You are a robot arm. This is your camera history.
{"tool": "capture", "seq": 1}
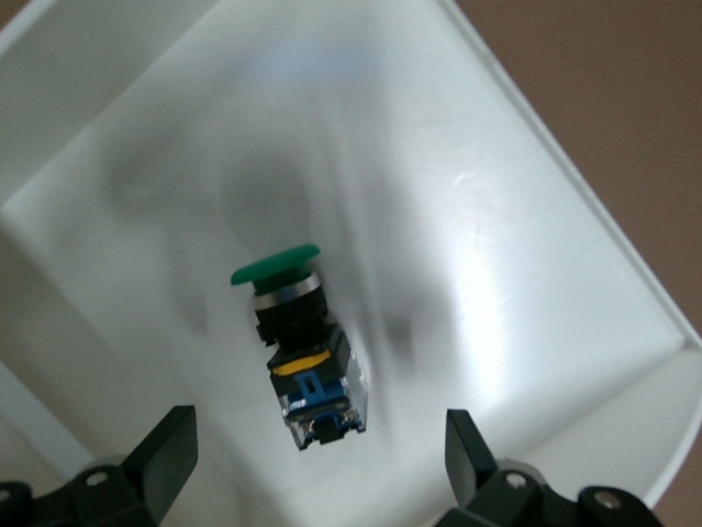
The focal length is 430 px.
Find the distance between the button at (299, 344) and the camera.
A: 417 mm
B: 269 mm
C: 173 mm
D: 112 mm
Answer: C: 173 mm
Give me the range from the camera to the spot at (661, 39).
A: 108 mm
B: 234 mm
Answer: B: 234 mm
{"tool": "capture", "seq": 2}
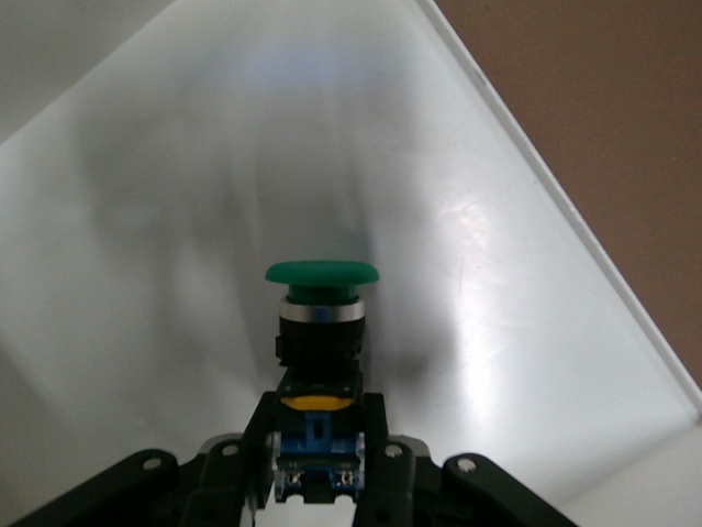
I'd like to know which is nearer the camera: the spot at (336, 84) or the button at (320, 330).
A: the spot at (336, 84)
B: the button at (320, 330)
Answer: B: the button at (320, 330)
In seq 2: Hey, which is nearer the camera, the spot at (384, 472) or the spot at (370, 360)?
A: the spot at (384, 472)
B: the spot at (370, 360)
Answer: A: the spot at (384, 472)
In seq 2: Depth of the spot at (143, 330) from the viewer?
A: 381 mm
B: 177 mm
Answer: B: 177 mm
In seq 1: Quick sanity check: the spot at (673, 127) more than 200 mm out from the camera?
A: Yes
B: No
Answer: A: Yes
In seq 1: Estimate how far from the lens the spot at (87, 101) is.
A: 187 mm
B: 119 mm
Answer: A: 187 mm
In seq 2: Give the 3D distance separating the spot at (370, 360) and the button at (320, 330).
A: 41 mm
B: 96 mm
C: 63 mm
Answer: A: 41 mm
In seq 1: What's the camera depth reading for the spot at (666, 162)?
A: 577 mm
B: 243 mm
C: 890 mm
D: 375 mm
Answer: B: 243 mm
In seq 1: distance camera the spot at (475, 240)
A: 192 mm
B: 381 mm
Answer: A: 192 mm
